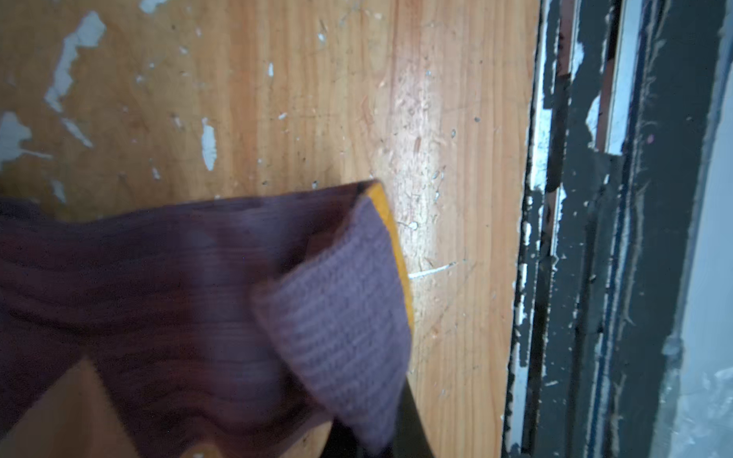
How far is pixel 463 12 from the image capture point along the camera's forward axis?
107 millimetres

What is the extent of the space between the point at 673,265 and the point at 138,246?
27.4cm

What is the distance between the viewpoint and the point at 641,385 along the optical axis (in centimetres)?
16.6

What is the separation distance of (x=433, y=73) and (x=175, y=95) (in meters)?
0.098

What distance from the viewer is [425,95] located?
110mm

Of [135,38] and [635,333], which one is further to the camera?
[635,333]

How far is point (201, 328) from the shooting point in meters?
0.101

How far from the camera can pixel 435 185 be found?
11.7cm

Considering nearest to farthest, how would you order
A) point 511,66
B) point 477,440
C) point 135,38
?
point 135,38 → point 511,66 → point 477,440

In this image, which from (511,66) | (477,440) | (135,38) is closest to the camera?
(135,38)

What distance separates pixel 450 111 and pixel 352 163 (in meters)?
0.048

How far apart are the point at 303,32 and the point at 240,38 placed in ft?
0.073

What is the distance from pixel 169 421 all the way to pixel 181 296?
47 mm

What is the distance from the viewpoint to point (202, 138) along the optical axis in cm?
9.6

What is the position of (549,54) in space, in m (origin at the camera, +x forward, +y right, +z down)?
(0.122, 0.088, -0.078)

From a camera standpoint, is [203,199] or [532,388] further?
[532,388]

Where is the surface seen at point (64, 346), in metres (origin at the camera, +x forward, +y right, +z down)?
(0.094, -0.102, 0.037)

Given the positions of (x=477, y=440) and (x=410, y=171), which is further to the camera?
(x=477, y=440)

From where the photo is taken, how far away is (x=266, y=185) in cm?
10.3

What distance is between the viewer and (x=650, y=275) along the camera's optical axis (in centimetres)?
15.3

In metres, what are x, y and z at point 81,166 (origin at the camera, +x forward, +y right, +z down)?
(0.091, -0.095, -0.020)

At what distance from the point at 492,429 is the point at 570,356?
0.202 ft

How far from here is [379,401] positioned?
0.215 ft
